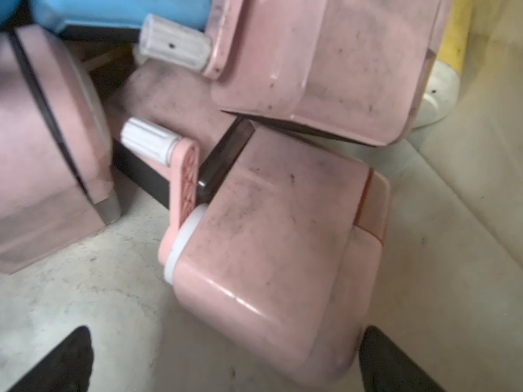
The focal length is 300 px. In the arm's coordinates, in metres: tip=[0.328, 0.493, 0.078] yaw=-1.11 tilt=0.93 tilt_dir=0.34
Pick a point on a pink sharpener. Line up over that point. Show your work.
Pink sharpener: at (276, 268)
Spot straight below the gripper: (208, 344)
Gap right in the image ≈ 0.015 m
Gap up in the image ≈ 0.022 m
Image right, in the arm's axes = (cos(yaw), sin(yaw)) = (cos(-1.11), sin(-1.11)) = (0.445, -0.896)
Image up, in the arm's axes = (-sin(yaw), cos(yaw)) = (0.896, 0.445)
Move = gap right · image right + gap up · image up = 0.015 · (0.445, -0.896) + 0.022 · (0.896, 0.445) = (0.026, -0.004) m
Target = tip + move = (0.328, 0.493) + (0.026, -0.004) = (0.354, 0.489) m
Distance to move = √(0.026² + (-0.004)²) = 0.026 m
Already lined up (within 0.02 m)? 0.026 ≥ 0.02, so no
